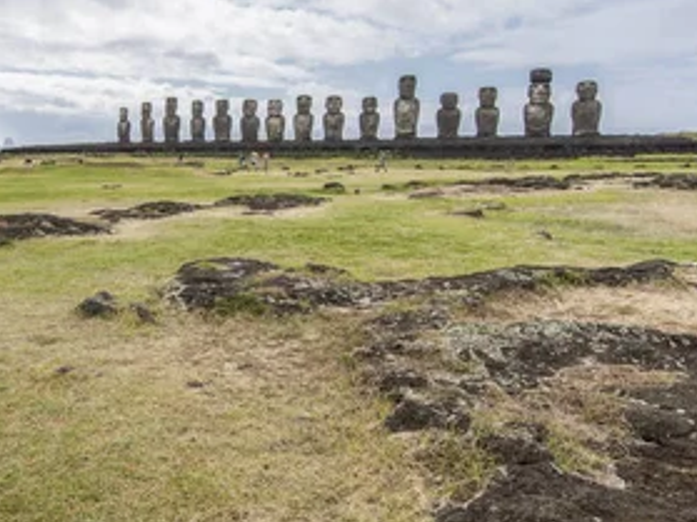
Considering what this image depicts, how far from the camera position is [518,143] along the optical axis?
57516mm

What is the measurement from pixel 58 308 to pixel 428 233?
11.7 meters

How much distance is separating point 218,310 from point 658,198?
23.9 meters

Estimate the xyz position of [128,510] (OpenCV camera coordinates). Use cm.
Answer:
(-180, 203, 526)

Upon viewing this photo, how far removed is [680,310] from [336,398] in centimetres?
706

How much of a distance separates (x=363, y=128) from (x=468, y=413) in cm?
6135

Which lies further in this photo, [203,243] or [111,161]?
[111,161]

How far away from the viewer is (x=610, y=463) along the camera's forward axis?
22.0 ft

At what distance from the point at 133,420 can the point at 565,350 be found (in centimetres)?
565

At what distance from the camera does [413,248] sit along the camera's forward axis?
58.7ft

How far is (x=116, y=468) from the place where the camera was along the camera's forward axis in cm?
590

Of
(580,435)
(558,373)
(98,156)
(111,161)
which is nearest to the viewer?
(580,435)

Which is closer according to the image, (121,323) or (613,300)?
(121,323)

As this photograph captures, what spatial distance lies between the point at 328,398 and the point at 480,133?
57351 mm

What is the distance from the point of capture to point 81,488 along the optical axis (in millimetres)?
5508

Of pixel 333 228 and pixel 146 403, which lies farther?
pixel 333 228

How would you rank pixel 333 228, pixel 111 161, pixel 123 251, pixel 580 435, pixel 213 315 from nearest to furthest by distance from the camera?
pixel 580 435
pixel 213 315
pixel 123 251
pixel 333 228
pixel 111 161

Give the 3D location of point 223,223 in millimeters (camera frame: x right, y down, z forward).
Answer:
(-4168, -1219, 21691)

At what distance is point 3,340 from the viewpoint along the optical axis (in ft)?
30.4

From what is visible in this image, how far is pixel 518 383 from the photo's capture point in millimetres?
8379

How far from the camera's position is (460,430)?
6.90m

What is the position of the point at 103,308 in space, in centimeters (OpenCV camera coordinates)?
(-410, 80, 1072)

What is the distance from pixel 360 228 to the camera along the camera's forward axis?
68.6ft
